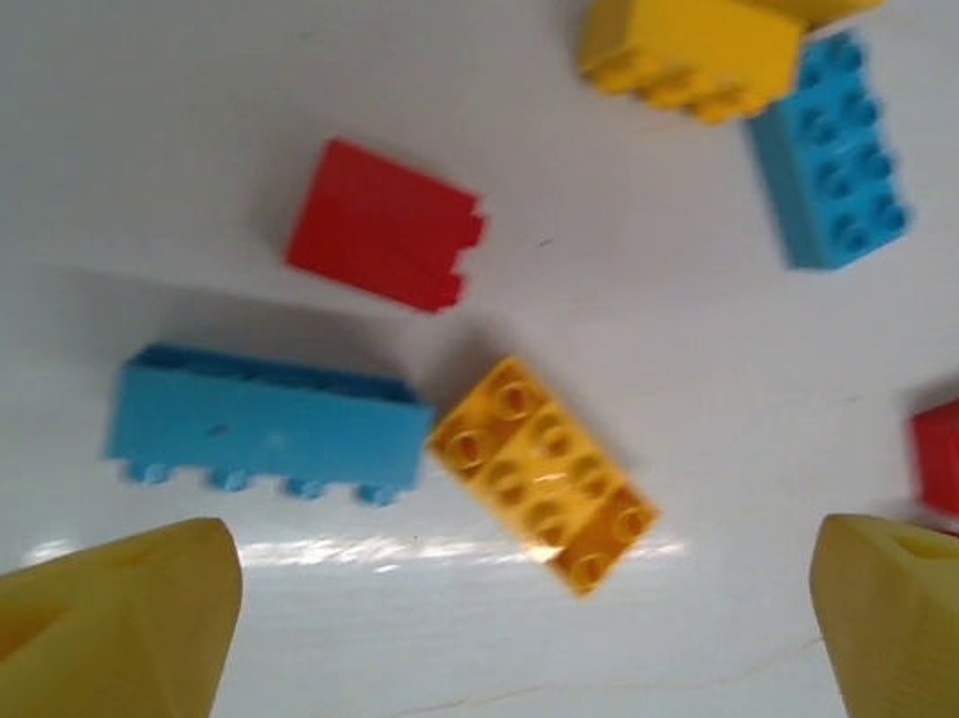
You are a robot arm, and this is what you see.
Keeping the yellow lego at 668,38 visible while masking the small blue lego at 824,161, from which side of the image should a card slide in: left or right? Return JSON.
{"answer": "right"}

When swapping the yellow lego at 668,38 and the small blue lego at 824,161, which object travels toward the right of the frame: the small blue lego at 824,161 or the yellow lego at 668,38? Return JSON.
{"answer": "the yellow lego"}

